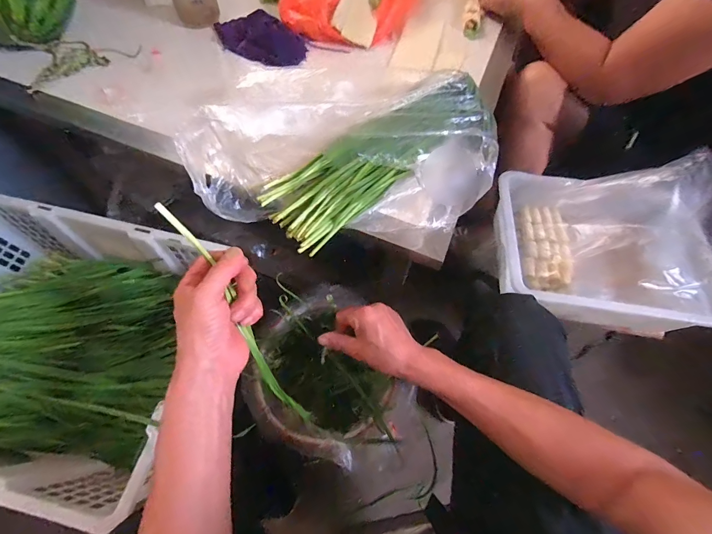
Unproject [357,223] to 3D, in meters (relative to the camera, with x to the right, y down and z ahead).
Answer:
(0.002, -0.056, 0.452)

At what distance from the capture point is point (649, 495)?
11.79 inches

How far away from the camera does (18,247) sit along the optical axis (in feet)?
2.029

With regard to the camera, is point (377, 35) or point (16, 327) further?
point (377, 35)

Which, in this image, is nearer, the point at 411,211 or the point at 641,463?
the point at 641,463

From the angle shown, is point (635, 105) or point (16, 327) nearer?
point (16, 327)

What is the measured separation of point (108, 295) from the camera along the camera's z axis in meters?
0.563

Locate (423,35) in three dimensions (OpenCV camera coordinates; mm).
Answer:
(126, -432, 656)

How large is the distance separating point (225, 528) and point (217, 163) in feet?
1.258

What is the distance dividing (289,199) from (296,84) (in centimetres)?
17.6

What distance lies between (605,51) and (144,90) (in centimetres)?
75.9

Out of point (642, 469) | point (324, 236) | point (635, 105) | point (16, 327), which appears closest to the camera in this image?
point (642, 469)

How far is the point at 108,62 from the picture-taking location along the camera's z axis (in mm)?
578

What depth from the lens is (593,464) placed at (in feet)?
1.077

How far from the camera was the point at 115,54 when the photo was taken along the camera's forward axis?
584 mm

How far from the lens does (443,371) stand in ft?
1.303

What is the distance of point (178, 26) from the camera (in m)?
0.619

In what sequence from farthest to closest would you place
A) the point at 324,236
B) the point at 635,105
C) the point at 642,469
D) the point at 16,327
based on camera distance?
the point at 635,105
the point at 16,327
the point at 324,236
the point at 642,469

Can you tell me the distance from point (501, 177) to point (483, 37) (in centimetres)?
25.7

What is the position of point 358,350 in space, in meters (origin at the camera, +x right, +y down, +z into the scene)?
(0.003, 0.102, 0.427)

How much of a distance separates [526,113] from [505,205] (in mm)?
216

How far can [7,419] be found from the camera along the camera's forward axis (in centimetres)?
45.5

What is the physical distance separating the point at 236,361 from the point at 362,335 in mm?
154
